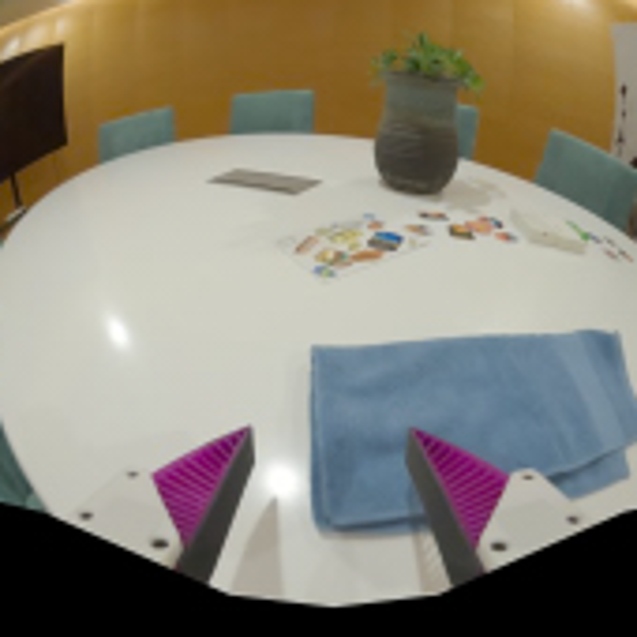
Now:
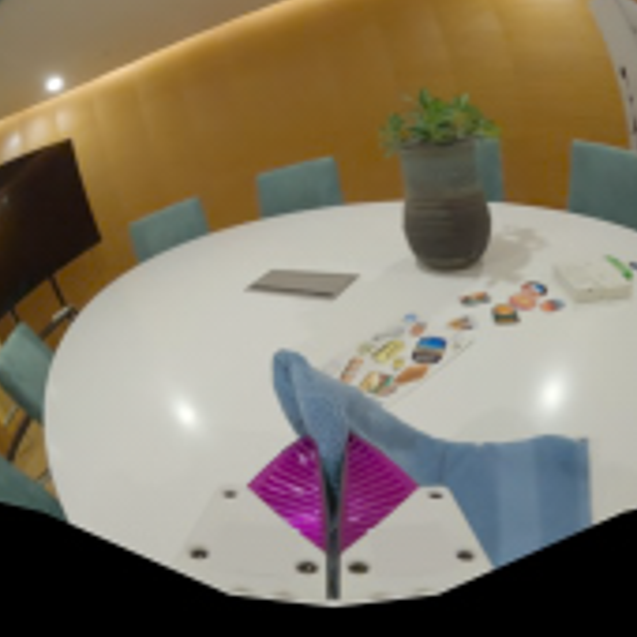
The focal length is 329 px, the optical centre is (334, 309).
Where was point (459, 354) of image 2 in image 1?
[413, 249]
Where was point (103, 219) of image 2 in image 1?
[73, 124]
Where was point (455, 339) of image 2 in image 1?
[411, 238]
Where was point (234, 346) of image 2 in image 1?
[190, 221]
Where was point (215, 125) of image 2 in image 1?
[203, 47]
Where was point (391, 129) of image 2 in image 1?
[384, 60]
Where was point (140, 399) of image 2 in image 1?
[86, 263]
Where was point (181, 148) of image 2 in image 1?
[165, 63]
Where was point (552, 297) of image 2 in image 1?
[507, 231]
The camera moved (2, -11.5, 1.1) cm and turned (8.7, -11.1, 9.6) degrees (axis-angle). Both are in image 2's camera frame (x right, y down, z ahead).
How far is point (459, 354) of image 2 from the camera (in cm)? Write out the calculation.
Match in image 1: (413, 249)
Lens distortion: too large to triangulate
Depth ≈ 47.2 cm
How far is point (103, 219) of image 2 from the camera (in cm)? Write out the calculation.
Match in image 1: (73, 124)
Lens distortion: too large to triangulate
Depth ≈ 271.8 cm
